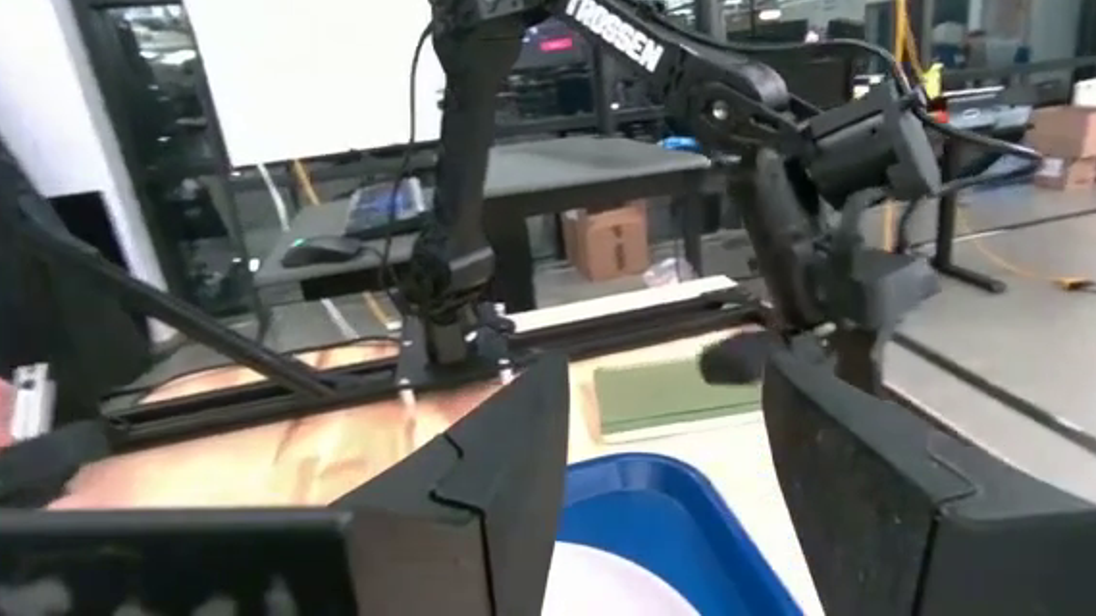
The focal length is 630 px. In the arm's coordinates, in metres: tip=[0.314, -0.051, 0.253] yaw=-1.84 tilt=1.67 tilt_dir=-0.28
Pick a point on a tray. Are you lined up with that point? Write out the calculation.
Tray: at (648, 513)
Spot straight below the gripper: below the image
Offset right in the image ≈ -0.006 m
Offset up in the image ≈ 0.299 m
Image right, in the arm's axes = (cos(yaw), sin(yaw)) = (cos(-1.84), sin(-1.84)) = (-0.266, -0.964)
Image up, in the arm's axes = (-sin(yaw), cos(yaw)) = (0.964, -0.266)
Move = offset right * image right + offset up * image up = -0.006 * (-0.266, -0.964) + 0.299 * (0.964, -0.266) = (0.290, -0.074) m
New position = tip + move = (0.314, -0.051) + (0.290, -0.074) = (0.604, -0.125) m
Distance to move = sqrt(0.290^2 + (-0.074)^2) = 0.299 m
Lined up (within 0.02 m)? 0.299 >= 0.02, so no
